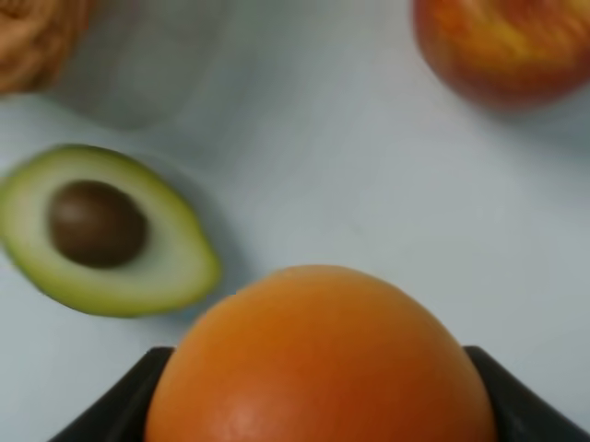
Let me check the distance from the spot at (93, 296) to the spot at (60, 167). In centimeters, please.

roughly 5.7 cm

What distance is the spot at (498, 61) from the camera at (centimeters)?

The depth is 19.9 cm.

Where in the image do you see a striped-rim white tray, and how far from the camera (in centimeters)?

There isn't a striped-rim white tray in this view.

